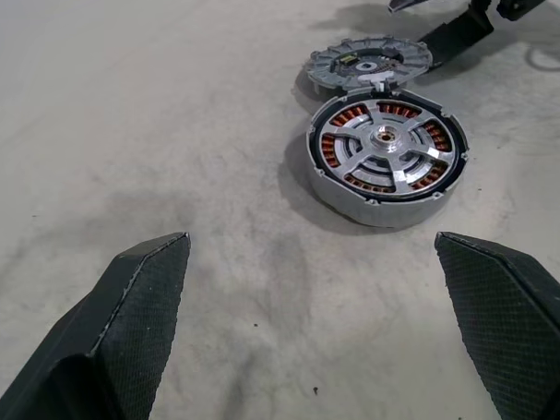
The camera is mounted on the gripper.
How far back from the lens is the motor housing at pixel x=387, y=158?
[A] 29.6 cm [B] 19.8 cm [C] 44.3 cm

B

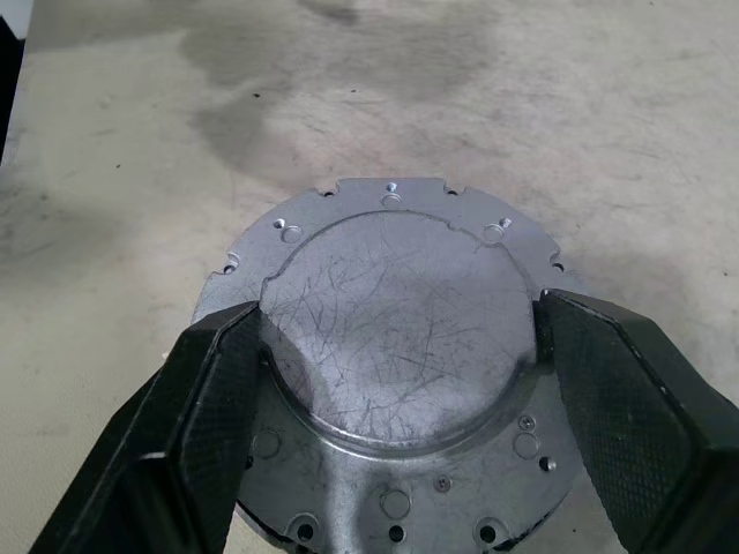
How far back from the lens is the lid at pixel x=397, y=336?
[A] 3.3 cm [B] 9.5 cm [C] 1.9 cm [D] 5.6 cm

B

